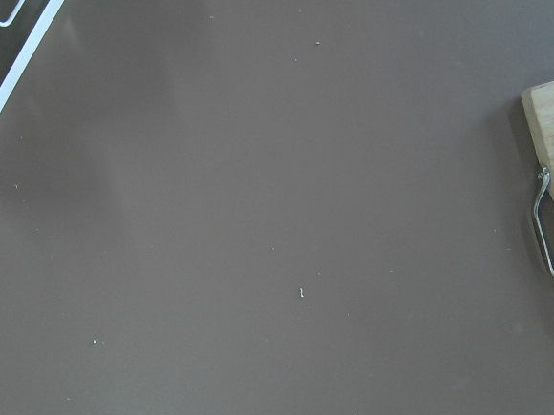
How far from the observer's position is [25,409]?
1.296 feet

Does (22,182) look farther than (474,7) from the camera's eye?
Yes

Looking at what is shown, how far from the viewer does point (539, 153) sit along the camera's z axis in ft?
1.154

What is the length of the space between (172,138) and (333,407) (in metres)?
0.267

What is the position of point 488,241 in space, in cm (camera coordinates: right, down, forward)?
(17.2, 2.8, 36.5)

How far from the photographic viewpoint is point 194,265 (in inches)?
14.92

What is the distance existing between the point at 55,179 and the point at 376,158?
0.274 meters

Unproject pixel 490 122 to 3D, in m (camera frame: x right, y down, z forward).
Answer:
(0.171, -0.068, 0.360)

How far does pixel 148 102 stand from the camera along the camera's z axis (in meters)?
0.374

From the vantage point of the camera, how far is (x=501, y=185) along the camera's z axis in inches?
14.24

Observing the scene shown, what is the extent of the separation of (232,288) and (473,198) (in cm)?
21.2

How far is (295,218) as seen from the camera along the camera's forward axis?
372 millimetres

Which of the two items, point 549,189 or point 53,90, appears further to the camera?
point 53,90

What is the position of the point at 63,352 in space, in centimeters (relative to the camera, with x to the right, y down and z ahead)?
(-18.9, 12.9, 39.0)

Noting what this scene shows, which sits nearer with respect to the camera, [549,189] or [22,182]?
[549,189]

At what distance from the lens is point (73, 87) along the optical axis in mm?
376

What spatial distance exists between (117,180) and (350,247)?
0.206 metres

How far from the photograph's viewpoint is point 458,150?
1.188 ft

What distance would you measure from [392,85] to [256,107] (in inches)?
4.39

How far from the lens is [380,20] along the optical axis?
360mm

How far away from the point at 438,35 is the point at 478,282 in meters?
0.203
